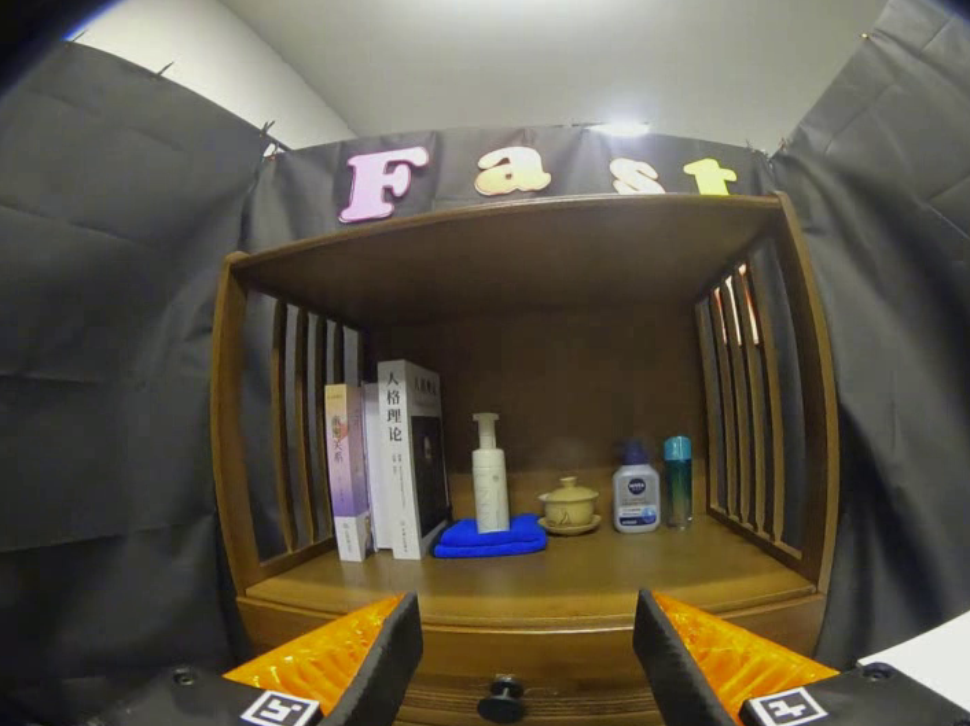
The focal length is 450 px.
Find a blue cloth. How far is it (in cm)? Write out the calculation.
Location: (465, 542)
Edges: (439, 541), (544, 533)
Apparent size = √((544 − 439)² + (541 − 533)²) = 105 px
True size ≈ 12.5 cm
Depth = focal length × true size / apparent size = 450 × 12.5 / 105 = 53.6 cm
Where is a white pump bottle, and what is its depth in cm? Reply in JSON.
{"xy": [489, 460], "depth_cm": 56.7}
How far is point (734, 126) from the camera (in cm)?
210.2
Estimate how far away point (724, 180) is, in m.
1.407
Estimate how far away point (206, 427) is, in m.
0.821
